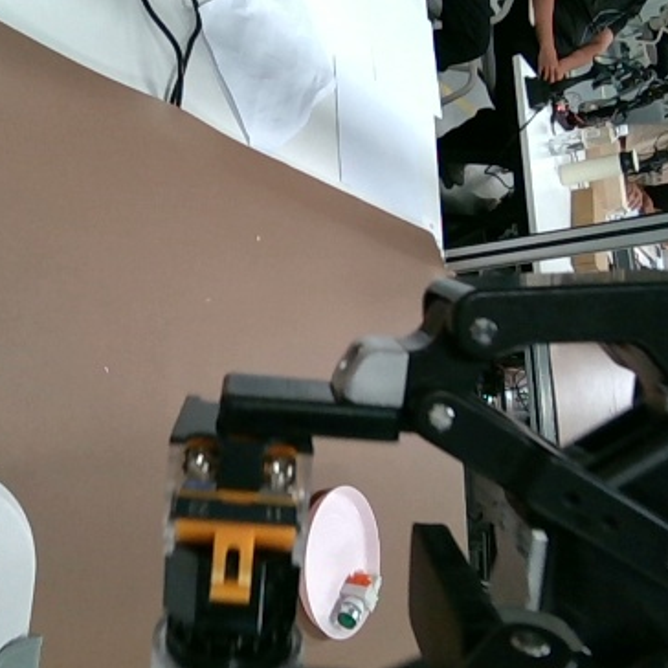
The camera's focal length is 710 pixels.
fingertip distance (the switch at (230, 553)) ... 0.7 inches
